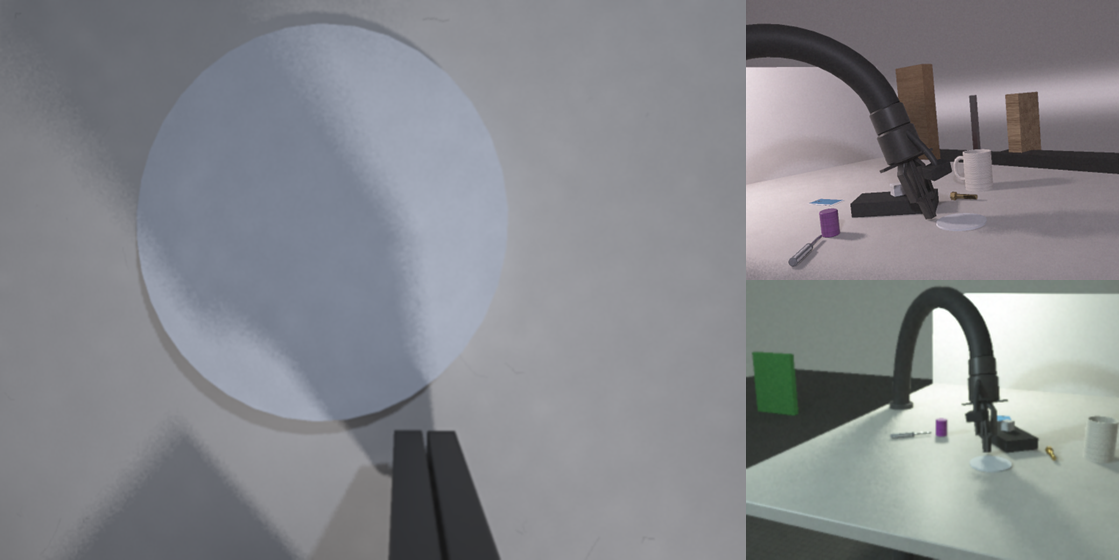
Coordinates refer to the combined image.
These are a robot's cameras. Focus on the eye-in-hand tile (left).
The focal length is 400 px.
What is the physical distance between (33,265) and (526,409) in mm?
150

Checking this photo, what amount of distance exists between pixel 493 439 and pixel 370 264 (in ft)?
0.170

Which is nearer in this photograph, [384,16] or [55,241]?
[384,16]

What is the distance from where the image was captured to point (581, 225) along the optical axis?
9.0 centimetres

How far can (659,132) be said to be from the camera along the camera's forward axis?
0.282 feet

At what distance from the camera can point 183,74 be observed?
0.364 feet

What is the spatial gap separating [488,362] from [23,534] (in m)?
0.162

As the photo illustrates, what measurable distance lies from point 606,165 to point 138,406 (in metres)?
0.140

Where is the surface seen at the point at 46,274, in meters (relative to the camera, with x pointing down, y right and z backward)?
(-0.002, -0.102, -0.125)

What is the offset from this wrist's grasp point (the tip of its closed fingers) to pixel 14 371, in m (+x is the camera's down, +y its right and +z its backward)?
(-0.016, -0.128, -0.035)

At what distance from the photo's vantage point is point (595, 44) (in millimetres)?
88

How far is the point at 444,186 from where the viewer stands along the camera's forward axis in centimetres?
9.3

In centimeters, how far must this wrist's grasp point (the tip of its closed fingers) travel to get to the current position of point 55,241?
12.7

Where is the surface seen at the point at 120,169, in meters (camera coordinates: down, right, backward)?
(-0.032, -0.074, -0.117)

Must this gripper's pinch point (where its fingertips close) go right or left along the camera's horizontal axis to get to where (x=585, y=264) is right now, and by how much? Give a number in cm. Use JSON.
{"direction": "right", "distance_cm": 3.6}

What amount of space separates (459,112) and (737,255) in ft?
0.216

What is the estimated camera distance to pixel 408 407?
0.332ft

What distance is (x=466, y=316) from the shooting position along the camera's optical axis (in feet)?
0.305

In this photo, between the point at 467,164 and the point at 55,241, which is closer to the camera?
the point at 467,164

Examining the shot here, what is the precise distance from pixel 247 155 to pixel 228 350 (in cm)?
5.1

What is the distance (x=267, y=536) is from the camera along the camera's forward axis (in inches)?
4.41

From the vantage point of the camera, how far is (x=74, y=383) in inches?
4.91

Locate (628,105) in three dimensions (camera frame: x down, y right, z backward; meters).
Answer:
(-0.038, 0.056, -0.087)

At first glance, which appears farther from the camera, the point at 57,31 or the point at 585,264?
the point at 57,31
